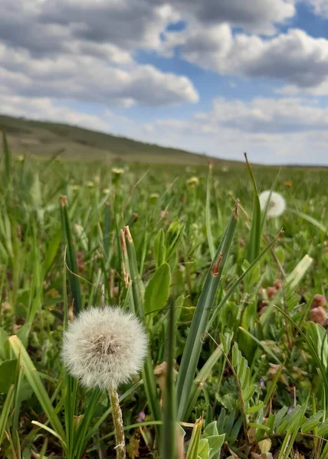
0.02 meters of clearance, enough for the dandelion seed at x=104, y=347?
no
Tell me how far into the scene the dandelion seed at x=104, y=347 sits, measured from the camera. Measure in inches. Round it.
Around 13 inches.
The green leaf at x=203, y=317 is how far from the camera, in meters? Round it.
Roughly 0.34 meters.
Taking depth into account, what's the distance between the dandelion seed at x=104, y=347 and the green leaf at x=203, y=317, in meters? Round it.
Best guess: 0.05 meters.
